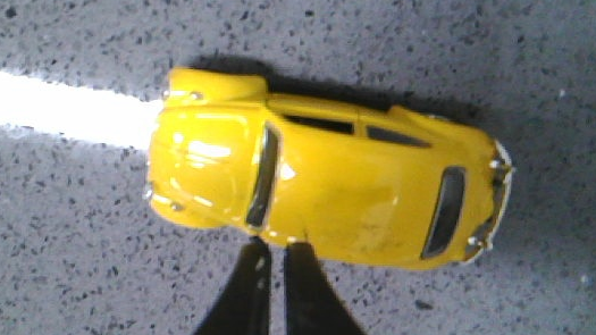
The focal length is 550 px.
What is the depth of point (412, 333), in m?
0.195
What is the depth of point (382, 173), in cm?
14.6
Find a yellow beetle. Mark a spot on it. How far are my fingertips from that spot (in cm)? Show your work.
Where the fingertips would meet: pixel (273, 284), depth ≈ 11.7 cm
Yellow beetle: pixel (403, 187), depth ≈ 14.7 cm
Forward = object depth − fingertip depth = 14.7 − 11.7 = 3.0 cm
Right of the fingertips ≈ 3.5 cm
Down from the fingertips ≈ -1.7 cm
Distance = √(forward² + right² + down²) = √(3.0² + 3.5² + (-1.7)²) = 4.9 cm
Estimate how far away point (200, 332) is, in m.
0.081
